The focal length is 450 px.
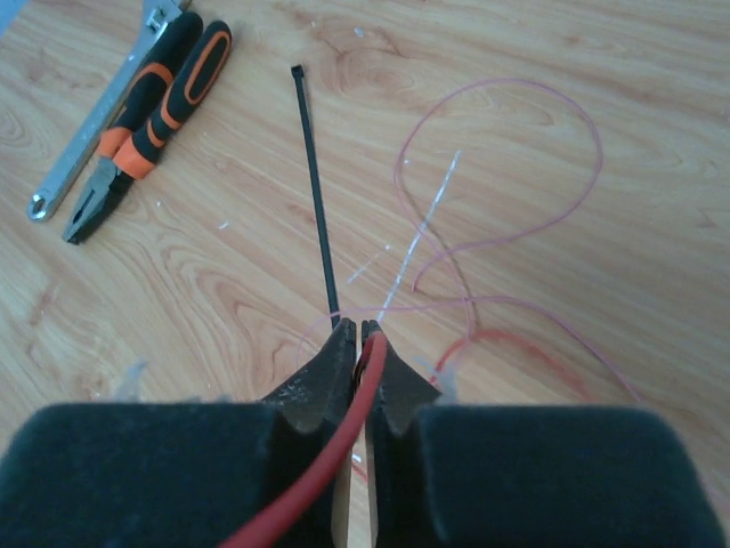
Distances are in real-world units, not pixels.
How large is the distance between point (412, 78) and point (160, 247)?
202 mm

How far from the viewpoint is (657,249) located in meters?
0.200

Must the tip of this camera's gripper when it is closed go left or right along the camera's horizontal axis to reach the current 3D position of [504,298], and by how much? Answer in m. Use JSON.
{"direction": "right", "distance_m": 0.076}

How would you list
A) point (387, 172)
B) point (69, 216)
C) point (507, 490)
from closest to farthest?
point (507, 490)
point (387, 172)
point (69, 216)

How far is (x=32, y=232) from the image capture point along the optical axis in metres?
0.358

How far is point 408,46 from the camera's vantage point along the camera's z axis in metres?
0.285

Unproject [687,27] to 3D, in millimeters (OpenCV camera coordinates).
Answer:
(168, -125, 227)

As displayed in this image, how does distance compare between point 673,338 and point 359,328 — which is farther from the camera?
point 359,328

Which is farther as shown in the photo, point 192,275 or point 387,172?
point 192,275

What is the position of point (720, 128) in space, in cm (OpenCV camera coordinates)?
(16.9, -6.7, 20.7)

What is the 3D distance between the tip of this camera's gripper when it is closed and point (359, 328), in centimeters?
8.9

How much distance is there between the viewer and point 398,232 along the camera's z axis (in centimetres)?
24.7

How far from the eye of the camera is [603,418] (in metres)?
0.034

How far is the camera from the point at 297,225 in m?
0.272

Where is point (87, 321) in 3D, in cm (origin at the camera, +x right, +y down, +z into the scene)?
(-19.1, 3.5, 30.7)

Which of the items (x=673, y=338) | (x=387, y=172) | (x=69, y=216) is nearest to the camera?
(x=673, y=338)

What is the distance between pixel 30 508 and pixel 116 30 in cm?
49.1

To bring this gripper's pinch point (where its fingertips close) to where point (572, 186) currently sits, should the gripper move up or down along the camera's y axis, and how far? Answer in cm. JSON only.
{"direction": "up", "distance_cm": 6.2}

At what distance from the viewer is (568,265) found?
0.211 meters

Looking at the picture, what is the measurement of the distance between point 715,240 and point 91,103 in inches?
18.00

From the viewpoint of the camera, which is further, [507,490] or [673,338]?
[673,338]

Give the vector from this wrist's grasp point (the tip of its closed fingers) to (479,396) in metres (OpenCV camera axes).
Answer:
(0.062, 0.039, 0.058)

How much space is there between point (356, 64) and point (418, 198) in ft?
0.371

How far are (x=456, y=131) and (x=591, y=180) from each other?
77 millimetres

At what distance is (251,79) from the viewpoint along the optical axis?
0.325 meters

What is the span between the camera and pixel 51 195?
35.2 centimetres

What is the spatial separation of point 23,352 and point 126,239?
11.2 centimetres
